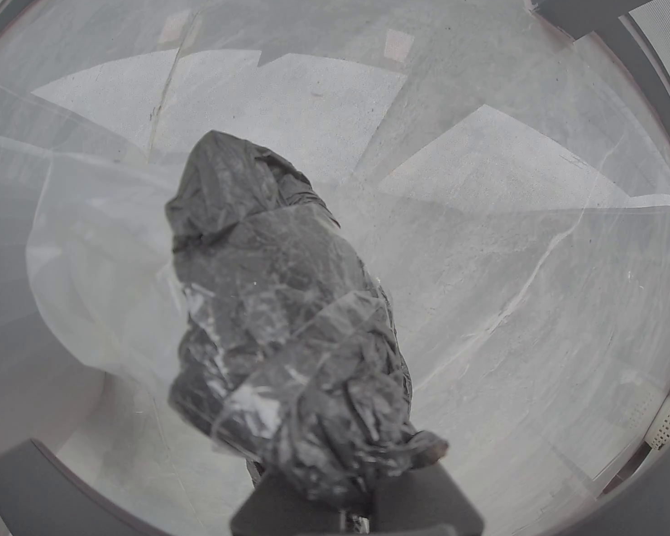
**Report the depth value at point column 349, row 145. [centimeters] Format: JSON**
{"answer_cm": 11.5}

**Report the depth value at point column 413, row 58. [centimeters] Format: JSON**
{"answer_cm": 10.6}

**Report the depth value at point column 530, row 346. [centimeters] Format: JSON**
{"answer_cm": 14.8}

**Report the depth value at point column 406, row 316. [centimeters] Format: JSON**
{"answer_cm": 13.3}

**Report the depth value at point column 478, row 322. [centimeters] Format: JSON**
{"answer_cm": 13.8}

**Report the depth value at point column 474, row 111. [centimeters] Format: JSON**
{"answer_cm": 11.5}

